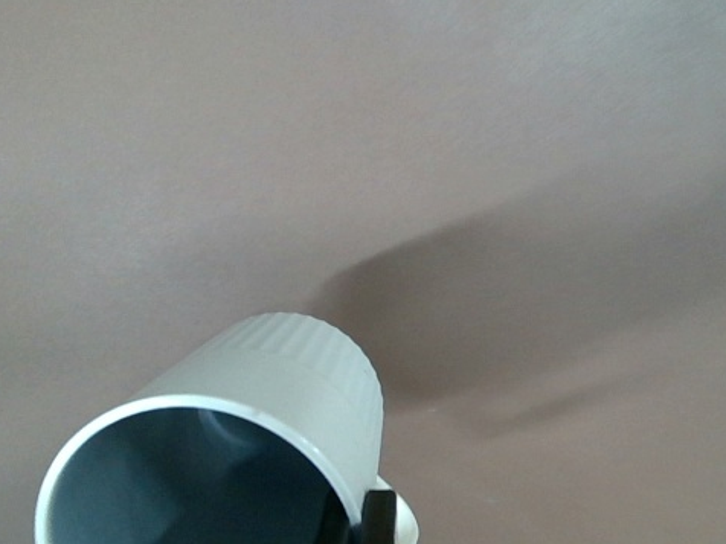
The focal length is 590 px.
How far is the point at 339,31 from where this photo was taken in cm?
25.3

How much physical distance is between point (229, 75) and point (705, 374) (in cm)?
25.3

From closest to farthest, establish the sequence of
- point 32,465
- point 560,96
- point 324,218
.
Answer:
point 560,96
point 324,218
point 32,465

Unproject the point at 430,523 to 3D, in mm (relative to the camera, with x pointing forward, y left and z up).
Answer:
(296, -35, -130)

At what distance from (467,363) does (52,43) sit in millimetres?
234

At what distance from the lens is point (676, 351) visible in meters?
0.260

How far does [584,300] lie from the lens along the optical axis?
0.857ft

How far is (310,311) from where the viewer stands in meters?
0.281

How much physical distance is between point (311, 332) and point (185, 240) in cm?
11.0

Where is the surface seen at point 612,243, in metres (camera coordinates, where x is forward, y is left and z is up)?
(0.254, -0.110, 0.013)

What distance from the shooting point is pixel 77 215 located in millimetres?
287

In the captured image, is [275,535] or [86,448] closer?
[86,448]

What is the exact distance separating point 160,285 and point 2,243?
0.080m

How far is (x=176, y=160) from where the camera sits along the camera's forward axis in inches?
10.82

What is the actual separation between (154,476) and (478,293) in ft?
0.502

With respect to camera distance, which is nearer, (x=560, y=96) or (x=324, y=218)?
(x=560, y=96)

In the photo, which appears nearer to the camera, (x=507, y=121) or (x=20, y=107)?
(x=507, y=121)

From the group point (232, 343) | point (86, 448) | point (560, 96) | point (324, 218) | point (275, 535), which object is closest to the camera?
point (86, 448)

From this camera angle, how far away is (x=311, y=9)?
0.830 feet

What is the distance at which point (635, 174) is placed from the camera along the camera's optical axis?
0.247 metres

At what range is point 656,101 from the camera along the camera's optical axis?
0.240 m

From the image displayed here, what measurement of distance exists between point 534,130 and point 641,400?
13.5 centimetres

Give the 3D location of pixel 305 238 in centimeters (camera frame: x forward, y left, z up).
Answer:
(27.4, 2.6, 1.5)
